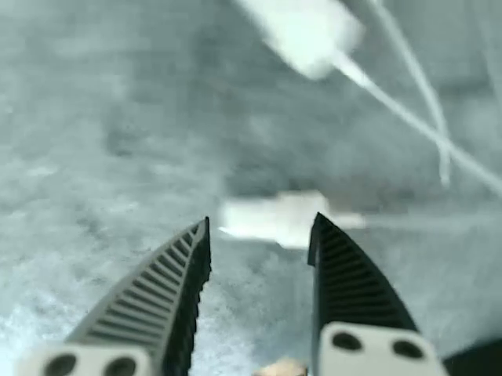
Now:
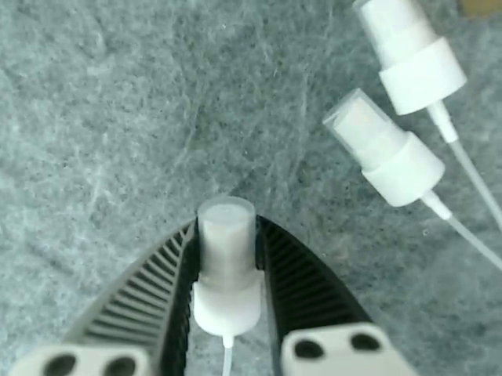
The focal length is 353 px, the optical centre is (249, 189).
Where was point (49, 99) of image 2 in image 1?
out of view
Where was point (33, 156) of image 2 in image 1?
out of view
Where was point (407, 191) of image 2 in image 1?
[300, 52]
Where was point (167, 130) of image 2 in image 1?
[34, 21]
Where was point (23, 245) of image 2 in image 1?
out of view
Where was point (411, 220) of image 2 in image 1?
[321, 86]
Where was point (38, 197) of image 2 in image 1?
out of view
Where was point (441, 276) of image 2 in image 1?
[358, 140]
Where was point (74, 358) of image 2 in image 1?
on the gripper
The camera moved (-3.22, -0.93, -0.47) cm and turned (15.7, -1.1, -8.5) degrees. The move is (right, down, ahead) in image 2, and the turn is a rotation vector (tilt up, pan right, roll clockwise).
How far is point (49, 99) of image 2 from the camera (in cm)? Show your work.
Match in image 1: out of view, so can't triangulate
Depth by eye ~ 14.1 cm
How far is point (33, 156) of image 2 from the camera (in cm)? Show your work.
Match in image 1: out of view, so can't triangulate
Depth by eye ~ 14.5 cm
